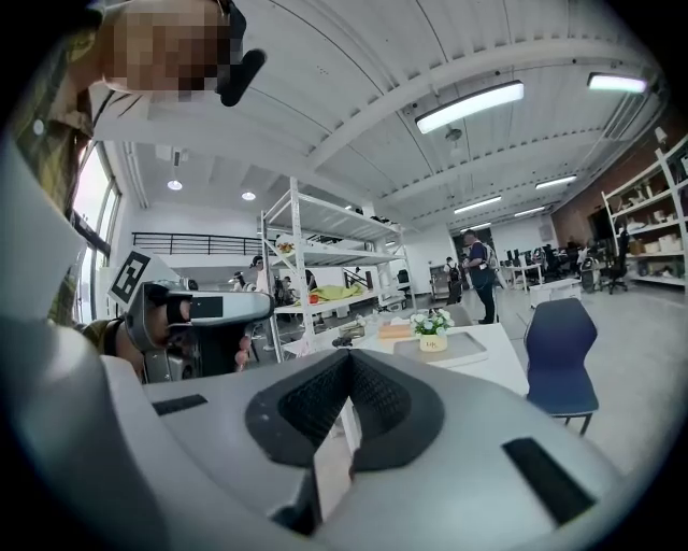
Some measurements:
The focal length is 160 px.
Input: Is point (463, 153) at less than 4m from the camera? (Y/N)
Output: Y
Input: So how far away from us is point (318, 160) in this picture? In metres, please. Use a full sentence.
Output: The picture puts point (318, 160) at a depth of 1.84m.
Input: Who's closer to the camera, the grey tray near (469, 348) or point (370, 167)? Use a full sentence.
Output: The nearer to the camera, of the grey tray near (469, 348) and point (370, 167), is the grey tray near (469, 348).
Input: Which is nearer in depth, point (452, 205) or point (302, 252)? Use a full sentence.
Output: Checking point (452, 205) against point (302, 252), the one with less depth is point (302, 252).
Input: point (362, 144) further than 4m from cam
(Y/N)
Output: N
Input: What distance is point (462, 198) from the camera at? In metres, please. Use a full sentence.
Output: The camera is separated from point (462, 198) by 3.64m.
